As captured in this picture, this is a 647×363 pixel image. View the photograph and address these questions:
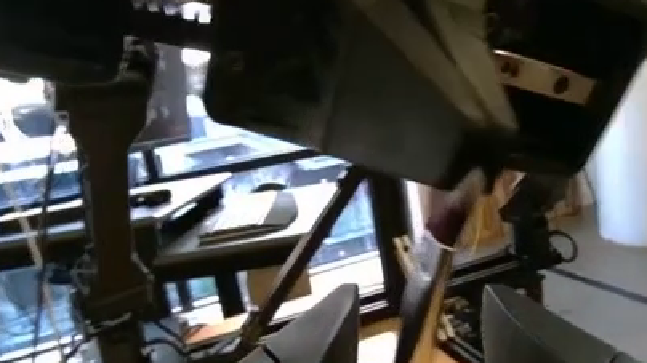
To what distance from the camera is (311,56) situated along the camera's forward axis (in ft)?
0.40

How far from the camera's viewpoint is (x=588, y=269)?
2.90 m

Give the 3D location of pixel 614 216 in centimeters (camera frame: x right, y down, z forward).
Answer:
(192.1, 22.9, 324.5)

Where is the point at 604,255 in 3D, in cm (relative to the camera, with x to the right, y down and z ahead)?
(177.4, 46.2, 309.1)

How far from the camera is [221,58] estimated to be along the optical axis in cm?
12.5

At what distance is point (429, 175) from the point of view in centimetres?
8.4

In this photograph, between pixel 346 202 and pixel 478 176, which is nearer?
pixel 478 176

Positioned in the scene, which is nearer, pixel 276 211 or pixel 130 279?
pixel 130 279

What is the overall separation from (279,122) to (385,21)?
0.04 m

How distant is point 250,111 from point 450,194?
6.3 centimetres

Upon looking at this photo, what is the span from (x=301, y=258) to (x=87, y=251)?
24.9 centimetres

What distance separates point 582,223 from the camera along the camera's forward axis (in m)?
3.82

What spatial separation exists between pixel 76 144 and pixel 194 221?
80.0cm

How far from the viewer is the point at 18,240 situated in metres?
1.06

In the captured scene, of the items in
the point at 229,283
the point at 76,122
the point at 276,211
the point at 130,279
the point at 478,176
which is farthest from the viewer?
the point at 229,283

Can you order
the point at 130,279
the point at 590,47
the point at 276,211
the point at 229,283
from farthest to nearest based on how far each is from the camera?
the point at 229,283 → the point at 276,211 → the point at 130,279 → the point at 590,47

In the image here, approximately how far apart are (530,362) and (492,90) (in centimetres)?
4.3

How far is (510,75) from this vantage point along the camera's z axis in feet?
0.51

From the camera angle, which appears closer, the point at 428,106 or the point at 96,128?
the point at 428,106

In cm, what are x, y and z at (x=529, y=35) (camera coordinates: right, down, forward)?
(6.6, -4.6, 16.3)

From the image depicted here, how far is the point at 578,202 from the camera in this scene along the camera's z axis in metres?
3.77

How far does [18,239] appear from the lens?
1.06 metres

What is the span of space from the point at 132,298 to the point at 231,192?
1.00 metres
